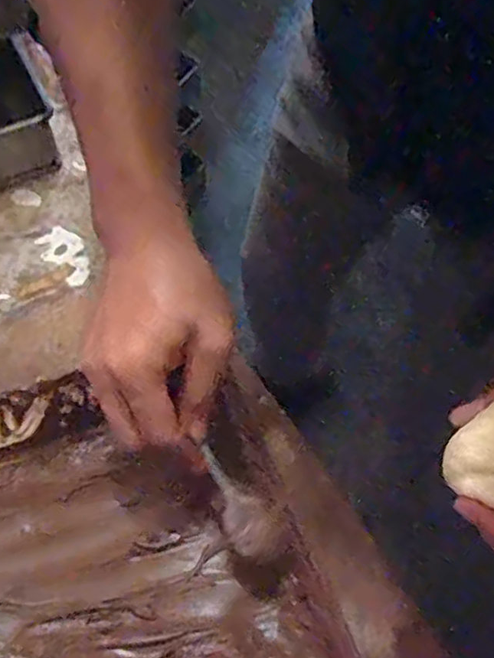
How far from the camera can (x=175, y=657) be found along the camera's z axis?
0.349 meters

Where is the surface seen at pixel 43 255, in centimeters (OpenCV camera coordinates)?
(-18.4, -6.0, 58.6)

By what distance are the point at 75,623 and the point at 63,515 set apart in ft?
0.267

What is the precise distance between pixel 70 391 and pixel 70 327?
0.330ft

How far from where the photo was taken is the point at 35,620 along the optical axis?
361mm

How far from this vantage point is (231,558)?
1.262 ft

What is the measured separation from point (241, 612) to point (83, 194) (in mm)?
423

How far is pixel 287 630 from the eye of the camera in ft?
1.163

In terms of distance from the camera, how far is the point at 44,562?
389 mm

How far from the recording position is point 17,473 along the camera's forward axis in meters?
0.452

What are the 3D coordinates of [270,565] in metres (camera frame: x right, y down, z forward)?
(0.016, 0.157, 0.380)

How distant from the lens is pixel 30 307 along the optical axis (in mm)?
552

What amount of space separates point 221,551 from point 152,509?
59 millimetres

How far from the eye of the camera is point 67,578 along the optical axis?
1.252 ft

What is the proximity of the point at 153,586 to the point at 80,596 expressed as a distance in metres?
0.048

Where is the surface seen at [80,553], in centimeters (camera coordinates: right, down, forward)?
(-11.4, 15.3, 39.3)

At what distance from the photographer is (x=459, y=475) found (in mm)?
256

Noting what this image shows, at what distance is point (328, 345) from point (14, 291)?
29.2 centimetres
